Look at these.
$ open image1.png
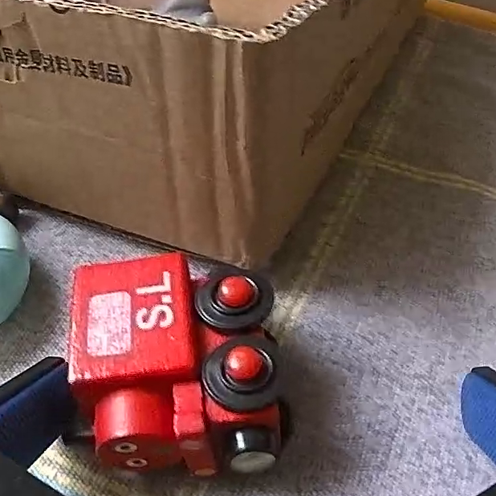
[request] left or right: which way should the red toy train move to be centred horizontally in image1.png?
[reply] Right.
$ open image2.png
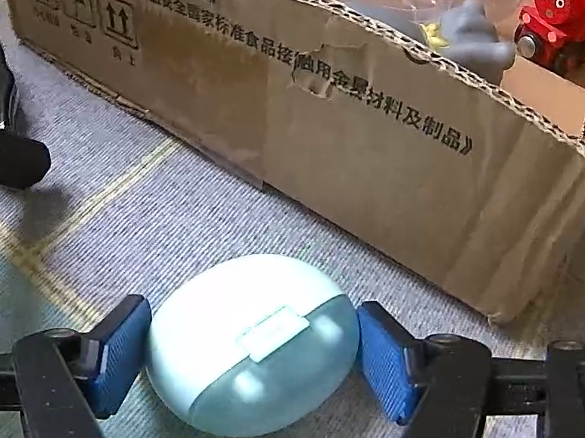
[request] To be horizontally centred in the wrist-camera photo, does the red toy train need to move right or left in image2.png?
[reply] Left.
